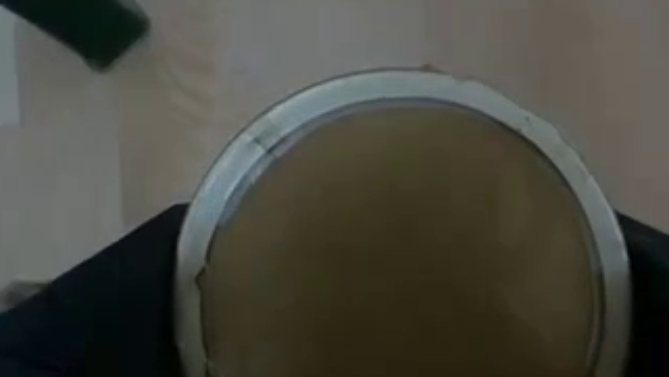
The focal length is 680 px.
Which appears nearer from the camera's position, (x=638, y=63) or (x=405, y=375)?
(x=405, y=375)

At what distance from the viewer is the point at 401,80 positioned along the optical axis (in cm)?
8.7

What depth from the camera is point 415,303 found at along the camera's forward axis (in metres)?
0.08

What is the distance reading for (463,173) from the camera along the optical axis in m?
0.09

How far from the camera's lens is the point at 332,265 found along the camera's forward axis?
0.09 metres

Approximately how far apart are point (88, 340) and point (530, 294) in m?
0.05

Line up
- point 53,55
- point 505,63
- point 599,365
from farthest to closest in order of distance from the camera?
point 53,55, point 505,63, point 599,365

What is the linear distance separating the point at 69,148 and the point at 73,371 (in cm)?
22.9

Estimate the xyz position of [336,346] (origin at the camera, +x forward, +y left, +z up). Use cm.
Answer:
(8.5, 0.0, -1.9)

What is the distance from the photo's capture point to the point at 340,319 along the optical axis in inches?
3.33

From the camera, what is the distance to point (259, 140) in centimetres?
8.6

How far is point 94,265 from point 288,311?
0.079 feet

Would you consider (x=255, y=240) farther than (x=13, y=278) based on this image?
No

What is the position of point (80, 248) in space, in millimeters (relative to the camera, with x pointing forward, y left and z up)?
(267, 100, -23)

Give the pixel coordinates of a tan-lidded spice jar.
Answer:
(401, 282)

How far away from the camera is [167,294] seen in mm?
85

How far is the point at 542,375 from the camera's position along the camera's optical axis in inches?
3.26

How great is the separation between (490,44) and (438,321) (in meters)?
0.20
